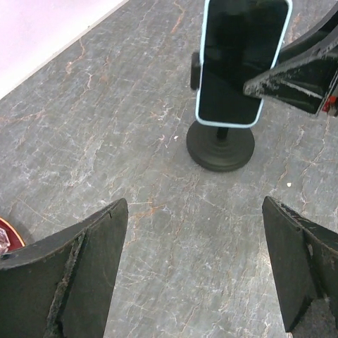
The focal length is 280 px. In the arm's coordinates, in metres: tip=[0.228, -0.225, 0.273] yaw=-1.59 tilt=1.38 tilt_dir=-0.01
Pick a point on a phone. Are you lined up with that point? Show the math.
Phone: at (240, 59)
Spot straight below the gripper: (214, 274)
Offset right in the image: about 0.040 m
Offset up in the image: about 0.174 m
Image right, in the arm's axes = (cos(yaw), sin(yaw)) = (cos(-1.59), sin(-1.59)) = (-0.019, -1.000)
Image up, in the arm's axes = (-sin(yaw), cos(yaw)) = (1.000, -0.019)
Move = offset right * image right + offset up * image up = 0.040 * (-0.019, -1.000) + 0.174 * (1.000, -0.019) = (0.173, -0.043) m
Target = tip + move = (0.228, -0.225) + (0.173, -0.043) = (0.401, -0.268) m
Distance to move = sqrt(0.173^2 + (-0.043)^2) = 0.178 m
Lined up (within 0.02 m)? 0.178 >= 0.02, so no
